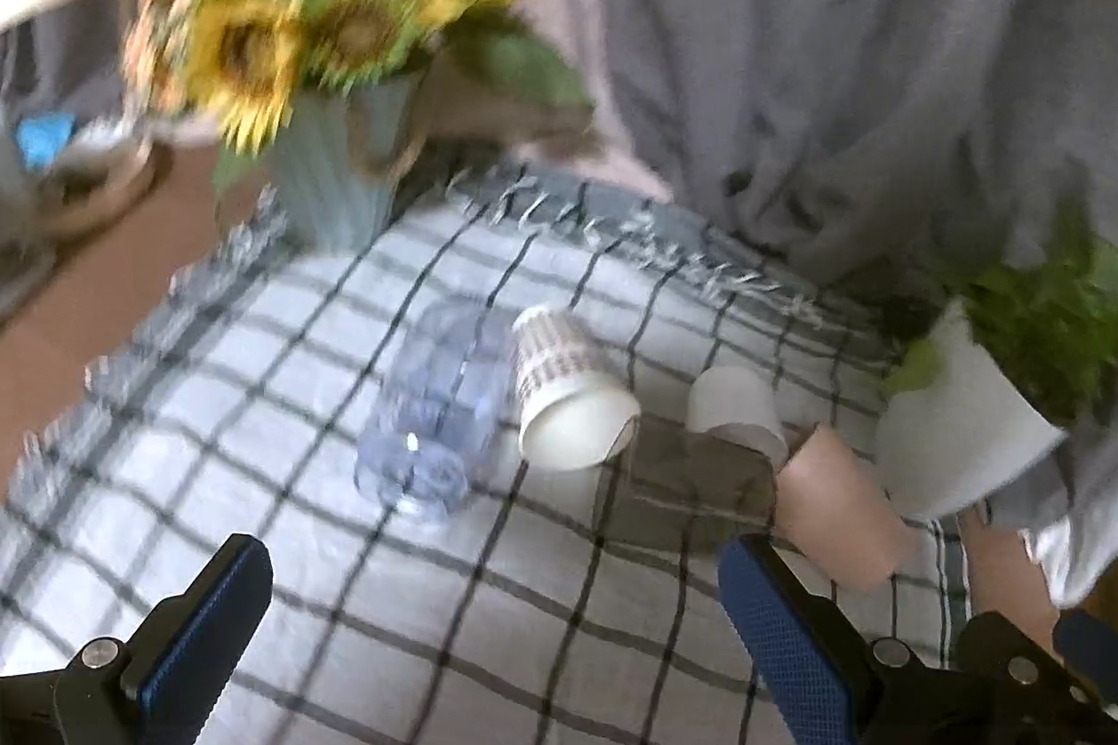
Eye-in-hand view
The breadth of the white cup located at (578, 411) is about 6.1 cm.
In the real world, the longest dimension of the white cup located at (578, 411) is about 9.6 cm.
